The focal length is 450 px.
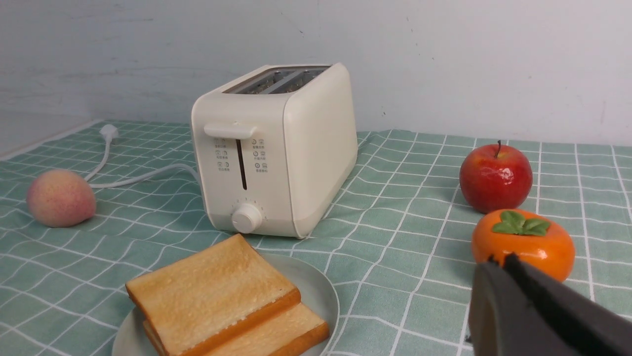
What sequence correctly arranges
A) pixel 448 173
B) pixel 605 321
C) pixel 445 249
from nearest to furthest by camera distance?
pixel 605 321, pixel 445 249, pixel 448 173

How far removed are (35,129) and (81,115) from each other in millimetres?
115

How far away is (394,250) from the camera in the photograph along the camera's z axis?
1.592ft

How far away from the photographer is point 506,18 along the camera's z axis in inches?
26.96

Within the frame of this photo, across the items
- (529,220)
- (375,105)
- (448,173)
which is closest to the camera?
(529,220)

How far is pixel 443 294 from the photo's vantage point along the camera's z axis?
0.410 m

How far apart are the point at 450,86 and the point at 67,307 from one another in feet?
2.092

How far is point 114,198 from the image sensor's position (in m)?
0.684

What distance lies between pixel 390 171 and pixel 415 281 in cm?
26.7

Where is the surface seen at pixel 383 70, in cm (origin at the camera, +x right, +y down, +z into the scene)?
(10.3, -20.6, 80.2)

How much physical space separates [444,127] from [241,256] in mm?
504

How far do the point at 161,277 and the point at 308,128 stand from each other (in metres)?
0.204

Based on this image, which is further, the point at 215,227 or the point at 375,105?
the point at 375,105

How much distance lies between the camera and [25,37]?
1172mm

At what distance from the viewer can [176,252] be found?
1.683 ft

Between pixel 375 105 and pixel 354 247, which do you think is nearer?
pixel 354 247

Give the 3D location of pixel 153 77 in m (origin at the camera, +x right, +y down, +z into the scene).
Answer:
(-0.396, -0.251, 1.036)

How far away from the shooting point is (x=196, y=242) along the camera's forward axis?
0.531 meters

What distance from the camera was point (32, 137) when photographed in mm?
1075

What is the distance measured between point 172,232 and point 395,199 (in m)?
0.291

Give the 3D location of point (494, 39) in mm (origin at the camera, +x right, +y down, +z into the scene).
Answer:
(265, -229, 705)

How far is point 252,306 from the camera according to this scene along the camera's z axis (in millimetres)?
370

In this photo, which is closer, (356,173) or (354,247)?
(354,247)
